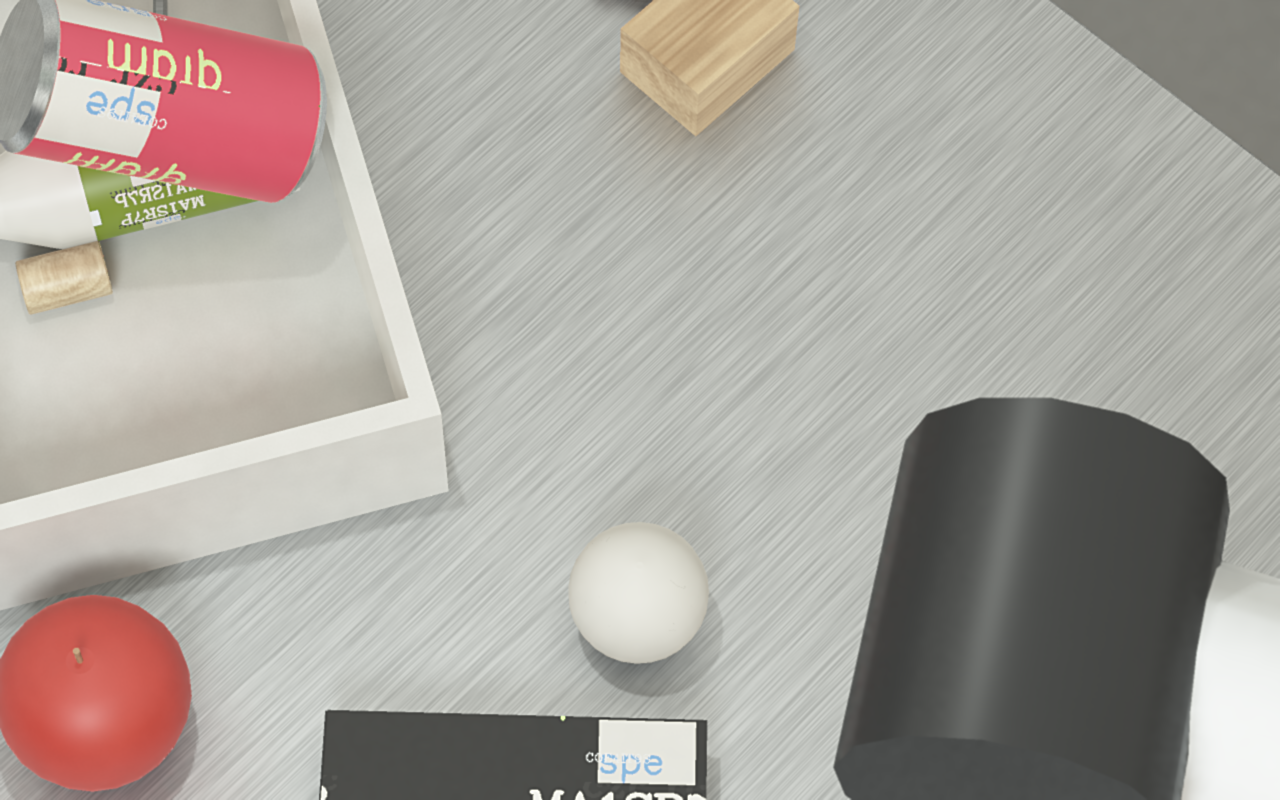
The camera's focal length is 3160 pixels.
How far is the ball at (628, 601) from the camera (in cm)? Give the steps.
Physical span ≈ 5.6 cm
Edge pixels: (589, 642), (687, 543)
Span in pixels = √((687 − 589)² + (642 − 543)²) = 139 px
Depth = focal length × physical span ÷ span in pixels = 3160 × 5.6 ÷ 139 = 127.3 cm
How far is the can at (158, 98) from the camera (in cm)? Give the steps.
Physical span ≈ 6.5 cm
Edge pixels: (144, 177), (174, 18)
Span in pixels = √((174 − 144)² + (177 − 18)²) = 162 px
Depth = focal length × physical span ÷ span in pixels = 3160 × 6.5 ÷ 162 = 126.8 cm
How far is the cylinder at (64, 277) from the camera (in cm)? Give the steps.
Physical span ≈ 3.6 cm
Edge pixels: (21, 288), (105, 267)
Span in pixels = √((105 − 21)² + (288 − 267)²) = 87 px
Depth = focal length × physical span ÷ span in pixels = 3160 × 3.6 ÷ 87 = 130.8 cm
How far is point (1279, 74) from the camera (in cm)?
229.9
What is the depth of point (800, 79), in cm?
141.4
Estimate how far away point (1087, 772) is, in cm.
77.7
